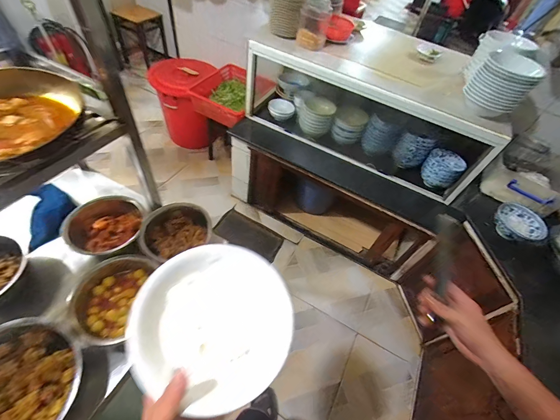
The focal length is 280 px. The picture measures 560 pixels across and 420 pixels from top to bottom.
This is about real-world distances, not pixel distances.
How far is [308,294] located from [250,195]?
687 millimetres

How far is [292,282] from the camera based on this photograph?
1.509 meters

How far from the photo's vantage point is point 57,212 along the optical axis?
2.645 ft

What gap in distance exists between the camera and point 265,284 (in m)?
0.400

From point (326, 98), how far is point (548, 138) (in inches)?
40.44

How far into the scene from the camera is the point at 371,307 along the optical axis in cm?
144.2

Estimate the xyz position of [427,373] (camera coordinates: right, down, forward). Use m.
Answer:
(0.664, 0.733, 1.244)

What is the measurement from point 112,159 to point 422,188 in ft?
5.791

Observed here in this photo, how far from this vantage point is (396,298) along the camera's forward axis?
1506 mm

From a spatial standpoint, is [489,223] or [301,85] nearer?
[489,223]

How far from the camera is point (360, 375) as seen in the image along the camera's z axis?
128.3cm

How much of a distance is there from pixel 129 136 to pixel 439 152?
1.264 m

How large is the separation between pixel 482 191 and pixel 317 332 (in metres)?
0.972

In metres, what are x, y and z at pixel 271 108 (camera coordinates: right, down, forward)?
(-0.049, -0.557, 1.523)

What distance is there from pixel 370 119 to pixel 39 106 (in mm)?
1231

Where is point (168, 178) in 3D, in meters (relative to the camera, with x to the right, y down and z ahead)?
(-0.805, -0.225, 2.003)

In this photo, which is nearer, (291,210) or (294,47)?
(294,47)

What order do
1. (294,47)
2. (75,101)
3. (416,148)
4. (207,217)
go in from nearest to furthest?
(75,101), (207,217), (416,148), (294,47)

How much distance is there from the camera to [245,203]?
5.891 ft

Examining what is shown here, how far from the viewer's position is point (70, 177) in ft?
2.945

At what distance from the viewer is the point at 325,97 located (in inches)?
57.82

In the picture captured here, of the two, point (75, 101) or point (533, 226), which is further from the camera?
point (533, 226)

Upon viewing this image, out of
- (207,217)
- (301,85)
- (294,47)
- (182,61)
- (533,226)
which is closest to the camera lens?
(207,217)
